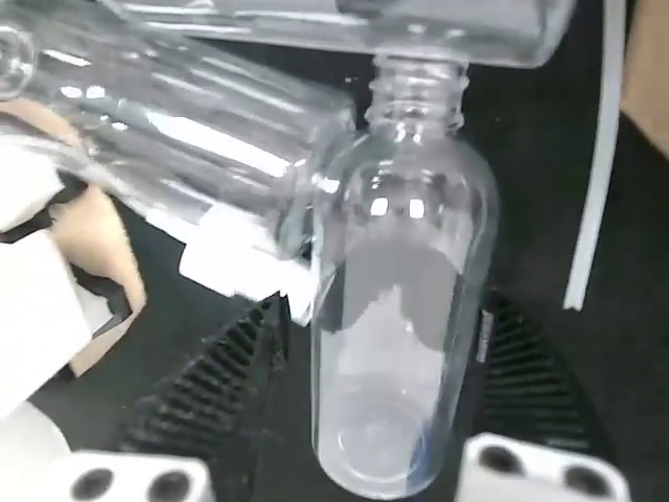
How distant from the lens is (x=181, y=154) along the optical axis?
0.14m

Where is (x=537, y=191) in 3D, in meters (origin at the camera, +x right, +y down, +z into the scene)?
(0.055, -0.014, 0.125)

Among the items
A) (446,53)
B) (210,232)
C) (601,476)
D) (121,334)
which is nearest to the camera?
(601,476)

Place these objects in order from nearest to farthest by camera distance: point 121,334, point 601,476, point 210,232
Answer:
1. point 601,476
2. point 210,232
3. point 121,334

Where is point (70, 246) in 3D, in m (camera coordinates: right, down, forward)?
(-0.097, 0.000, 0.179)

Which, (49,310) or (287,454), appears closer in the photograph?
(49,310)

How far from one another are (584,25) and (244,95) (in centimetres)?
8.4

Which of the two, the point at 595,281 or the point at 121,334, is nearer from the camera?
the point at 595,281

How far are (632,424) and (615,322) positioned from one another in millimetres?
40

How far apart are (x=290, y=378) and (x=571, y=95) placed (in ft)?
0.43

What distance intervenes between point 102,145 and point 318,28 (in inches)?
3.18

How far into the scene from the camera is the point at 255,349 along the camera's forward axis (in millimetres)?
109

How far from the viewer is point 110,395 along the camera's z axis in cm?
21.4

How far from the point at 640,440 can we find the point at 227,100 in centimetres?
16.5

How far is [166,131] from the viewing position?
14.0cm

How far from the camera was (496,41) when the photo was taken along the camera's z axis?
10.5cm

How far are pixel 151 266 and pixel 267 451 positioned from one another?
3.73 inches

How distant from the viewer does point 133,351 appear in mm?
196

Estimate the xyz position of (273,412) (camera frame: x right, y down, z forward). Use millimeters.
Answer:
(-22, 67, 193)

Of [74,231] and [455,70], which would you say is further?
[74,231]

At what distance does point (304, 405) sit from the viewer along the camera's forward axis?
18.6cm

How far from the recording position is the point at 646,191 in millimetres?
118

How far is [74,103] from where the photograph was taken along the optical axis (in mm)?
147
